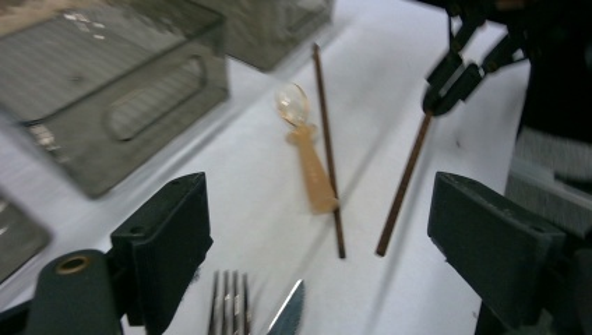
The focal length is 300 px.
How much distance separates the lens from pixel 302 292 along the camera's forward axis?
18.2 cm

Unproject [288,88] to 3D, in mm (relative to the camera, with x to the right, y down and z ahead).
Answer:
(-8, -80, 305)

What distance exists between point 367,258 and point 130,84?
18.9 centimetres

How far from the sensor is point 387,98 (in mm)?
309

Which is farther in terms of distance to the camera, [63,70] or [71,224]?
[63,70]

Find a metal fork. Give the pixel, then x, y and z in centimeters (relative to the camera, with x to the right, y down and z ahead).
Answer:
(229, 304), at (-3.9, 8.1, 17.9)

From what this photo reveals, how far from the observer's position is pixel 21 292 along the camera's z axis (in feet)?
0.57

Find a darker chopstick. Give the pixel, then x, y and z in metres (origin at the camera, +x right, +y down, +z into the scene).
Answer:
[328,147], at (0.028, -0.018, 0.260)

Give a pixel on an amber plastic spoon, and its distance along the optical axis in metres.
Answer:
[305,150], 0.254 metres

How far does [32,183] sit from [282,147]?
0.610ft

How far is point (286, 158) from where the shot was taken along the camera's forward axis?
0.821ft

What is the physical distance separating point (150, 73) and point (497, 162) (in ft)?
0.94

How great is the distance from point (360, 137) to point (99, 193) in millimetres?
210

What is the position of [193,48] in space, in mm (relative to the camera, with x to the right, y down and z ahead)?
(-73, -86, 216)

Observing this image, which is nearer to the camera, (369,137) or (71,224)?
(71,224)

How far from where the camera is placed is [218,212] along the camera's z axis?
21.5 cm

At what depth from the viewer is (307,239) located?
0.21 m

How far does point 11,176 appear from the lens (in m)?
0.22

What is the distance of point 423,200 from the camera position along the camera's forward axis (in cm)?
23.6

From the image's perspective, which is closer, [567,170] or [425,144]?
[425,144]
